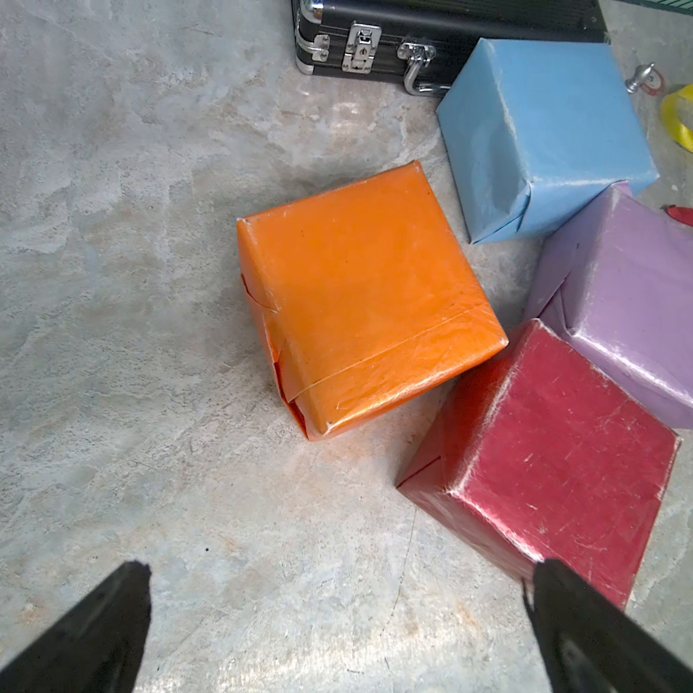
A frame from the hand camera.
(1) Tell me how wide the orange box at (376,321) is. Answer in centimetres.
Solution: 14.0
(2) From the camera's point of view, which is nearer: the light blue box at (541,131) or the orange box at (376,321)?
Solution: orange box
